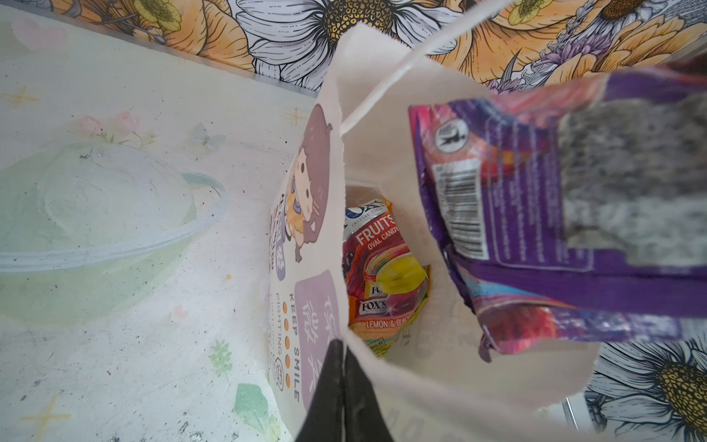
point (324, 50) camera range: 417 mm
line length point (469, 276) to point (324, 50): 432 mm
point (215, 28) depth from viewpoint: 379 mm
